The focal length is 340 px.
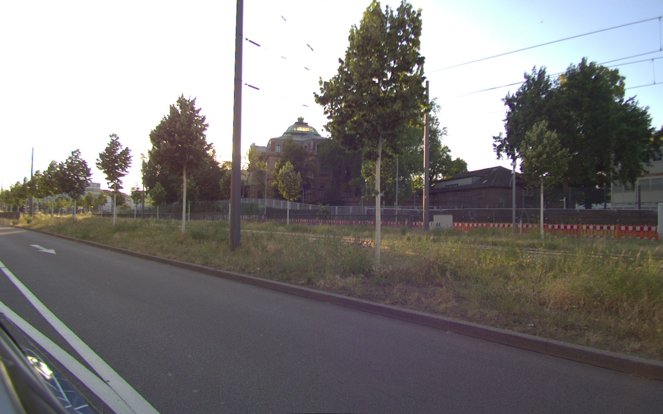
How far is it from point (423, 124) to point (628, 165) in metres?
33.5

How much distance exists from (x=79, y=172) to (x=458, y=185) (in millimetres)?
59582

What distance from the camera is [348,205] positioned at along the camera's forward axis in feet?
225

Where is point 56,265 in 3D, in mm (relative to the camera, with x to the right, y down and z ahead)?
(-7626, 1643, 9733)

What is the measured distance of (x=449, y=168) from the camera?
75853 mm

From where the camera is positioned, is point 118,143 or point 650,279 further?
point 118,143

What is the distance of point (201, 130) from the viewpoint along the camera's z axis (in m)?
14.2

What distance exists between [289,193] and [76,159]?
17.5 m

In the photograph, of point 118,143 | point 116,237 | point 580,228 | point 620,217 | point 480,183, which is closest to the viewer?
point 116,237

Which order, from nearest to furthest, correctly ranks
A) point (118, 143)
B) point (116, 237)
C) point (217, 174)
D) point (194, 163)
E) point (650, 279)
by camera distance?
point (650, 279) → point (194, 163) → point (116, 237) → point (118, 143) → point (217, 174)

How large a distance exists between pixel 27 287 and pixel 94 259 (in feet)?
13.9

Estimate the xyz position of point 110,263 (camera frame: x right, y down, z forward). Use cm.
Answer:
(-634, 165, 1010)

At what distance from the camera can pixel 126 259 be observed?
10.8 metres

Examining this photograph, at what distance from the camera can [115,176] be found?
69.3 feet

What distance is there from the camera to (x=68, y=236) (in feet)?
63.1

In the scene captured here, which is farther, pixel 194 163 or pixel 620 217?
pixel 620 217

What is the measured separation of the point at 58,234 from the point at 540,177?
27.9 metres

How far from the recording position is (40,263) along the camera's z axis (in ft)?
33.5

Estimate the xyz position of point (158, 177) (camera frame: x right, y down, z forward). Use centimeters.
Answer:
(-3898, -638, 7988)

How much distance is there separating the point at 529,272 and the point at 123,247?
13.2m

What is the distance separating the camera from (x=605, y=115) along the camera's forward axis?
1204 inches

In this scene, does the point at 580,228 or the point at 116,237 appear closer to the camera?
the point at 116,237

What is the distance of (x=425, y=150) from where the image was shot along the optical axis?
21.8 meters
